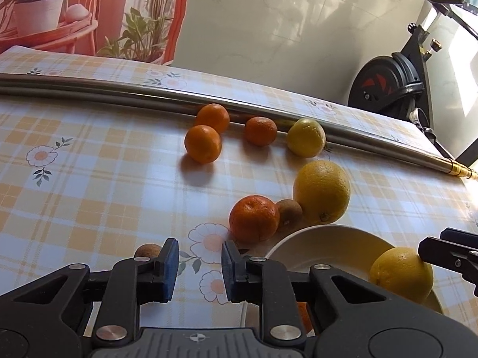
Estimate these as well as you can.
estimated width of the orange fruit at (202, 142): 3.5 centimeters
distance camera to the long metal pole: 30.6 centimeters
